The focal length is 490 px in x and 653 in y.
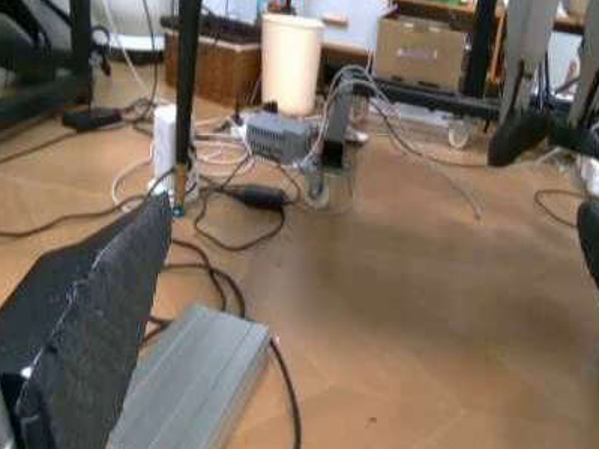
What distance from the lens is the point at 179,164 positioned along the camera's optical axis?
1.068 metres

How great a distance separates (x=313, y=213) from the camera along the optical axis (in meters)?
1.194

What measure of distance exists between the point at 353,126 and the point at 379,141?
135mm

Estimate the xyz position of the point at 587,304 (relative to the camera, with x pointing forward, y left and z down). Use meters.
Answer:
(0.984, -0.605, 0.125)

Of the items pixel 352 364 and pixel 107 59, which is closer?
pixel 352 364

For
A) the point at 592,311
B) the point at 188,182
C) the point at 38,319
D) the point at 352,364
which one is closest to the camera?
the point at 38,319

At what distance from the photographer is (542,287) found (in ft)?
3.346

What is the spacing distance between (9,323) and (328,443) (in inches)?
23.59

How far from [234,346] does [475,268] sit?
610 millimetres

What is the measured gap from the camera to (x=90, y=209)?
1.087 meters

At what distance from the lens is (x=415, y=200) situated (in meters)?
1.340

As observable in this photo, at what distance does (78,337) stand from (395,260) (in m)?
1.000

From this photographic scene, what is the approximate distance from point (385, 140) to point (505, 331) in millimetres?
964

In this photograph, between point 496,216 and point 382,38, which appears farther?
point 382,38

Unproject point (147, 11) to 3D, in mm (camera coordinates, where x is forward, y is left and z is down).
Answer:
(2231, 684, -729)

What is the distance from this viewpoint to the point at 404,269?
1023mm

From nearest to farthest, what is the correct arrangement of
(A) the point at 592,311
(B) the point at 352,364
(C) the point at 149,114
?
(B) the point at 352,364 → (A) the point at 592,311 → (C) the point at 149,114

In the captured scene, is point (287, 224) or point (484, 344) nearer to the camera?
point (484, 344)

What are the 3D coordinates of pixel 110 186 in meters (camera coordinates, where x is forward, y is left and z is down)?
(1.193, 0.451, -0.068)

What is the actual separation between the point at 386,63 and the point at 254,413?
5.090 ft

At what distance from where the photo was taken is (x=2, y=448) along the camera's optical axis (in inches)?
2.77

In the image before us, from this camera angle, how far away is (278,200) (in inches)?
46.59

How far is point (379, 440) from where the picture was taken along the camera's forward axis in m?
0.650
